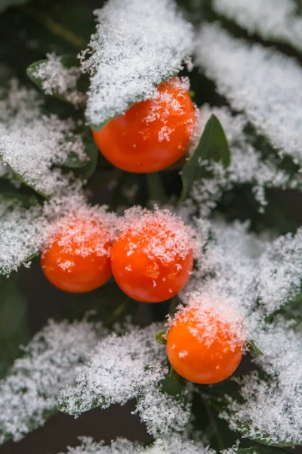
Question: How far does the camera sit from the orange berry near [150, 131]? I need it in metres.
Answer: around 0.134 metres

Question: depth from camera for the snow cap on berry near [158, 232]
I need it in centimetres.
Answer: around 13.6 centimetres

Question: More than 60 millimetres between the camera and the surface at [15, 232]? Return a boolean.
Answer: true

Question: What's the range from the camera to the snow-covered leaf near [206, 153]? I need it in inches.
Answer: around 5.8 inches

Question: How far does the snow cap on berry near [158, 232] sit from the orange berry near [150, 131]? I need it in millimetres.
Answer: around 17 millimetres

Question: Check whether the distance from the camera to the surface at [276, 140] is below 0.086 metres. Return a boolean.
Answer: false

